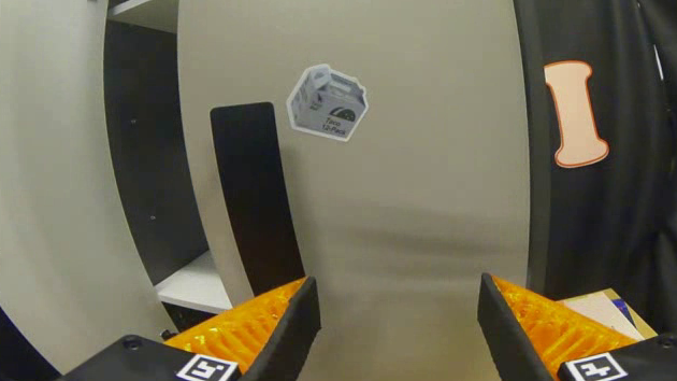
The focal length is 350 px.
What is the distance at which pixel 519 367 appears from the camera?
82mm

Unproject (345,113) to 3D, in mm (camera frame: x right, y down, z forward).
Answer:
(5, -68, 261)

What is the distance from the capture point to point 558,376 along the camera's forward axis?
2.62 inches

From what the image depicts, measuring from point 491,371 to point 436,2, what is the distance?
45.4 cm

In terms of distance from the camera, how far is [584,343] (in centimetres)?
7.6

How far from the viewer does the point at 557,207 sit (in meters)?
0.74

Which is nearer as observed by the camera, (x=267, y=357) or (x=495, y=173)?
(x=267, y=357)

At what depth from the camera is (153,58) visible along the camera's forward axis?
0.48 metres

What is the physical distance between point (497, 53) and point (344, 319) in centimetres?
31.4

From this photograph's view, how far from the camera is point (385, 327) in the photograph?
323 mm

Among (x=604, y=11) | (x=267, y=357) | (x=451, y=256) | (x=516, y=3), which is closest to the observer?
(x=267, y=357)

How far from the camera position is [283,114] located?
10.54 inches

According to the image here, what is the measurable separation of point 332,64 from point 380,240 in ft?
0.56

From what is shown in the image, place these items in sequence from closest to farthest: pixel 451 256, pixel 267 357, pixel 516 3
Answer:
pixel 267 357 → pixel 516 3 → pixel 451 256

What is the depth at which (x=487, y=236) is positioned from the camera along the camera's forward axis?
276 millimetres

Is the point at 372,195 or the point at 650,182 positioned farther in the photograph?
the point at 650,182

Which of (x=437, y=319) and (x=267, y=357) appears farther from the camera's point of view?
(x=437, y=319)

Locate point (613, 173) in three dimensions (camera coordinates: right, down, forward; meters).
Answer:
(0.719, -0.018, 0.687)

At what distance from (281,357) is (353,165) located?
7.67 inches

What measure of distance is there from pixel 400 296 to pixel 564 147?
0.68 meters

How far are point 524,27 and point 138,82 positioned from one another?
54.5 cm

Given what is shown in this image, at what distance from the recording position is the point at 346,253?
0.30 m

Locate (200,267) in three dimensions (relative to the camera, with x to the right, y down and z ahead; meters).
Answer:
(-0.236, 0.153, 0.534)
